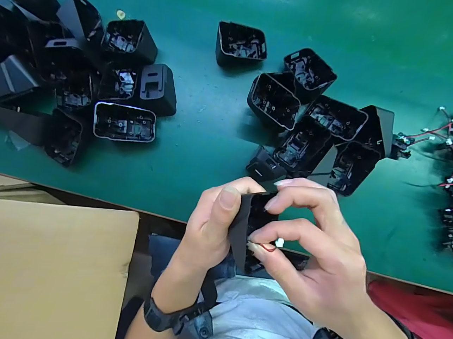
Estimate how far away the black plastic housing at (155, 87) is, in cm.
28.1
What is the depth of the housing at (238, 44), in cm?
28.6
